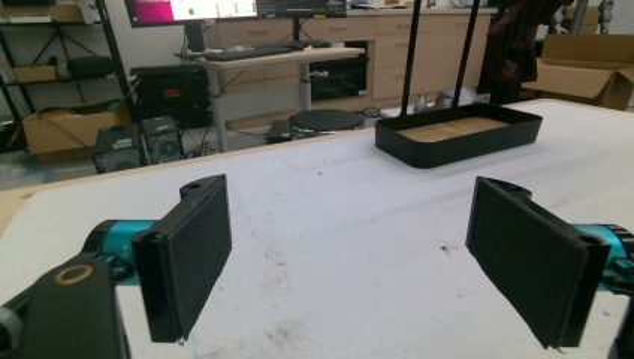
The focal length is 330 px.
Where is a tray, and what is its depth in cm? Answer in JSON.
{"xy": [429, 145], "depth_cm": 34.5}
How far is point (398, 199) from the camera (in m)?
0.301
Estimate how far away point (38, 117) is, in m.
2.077
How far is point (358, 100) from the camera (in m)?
2.957
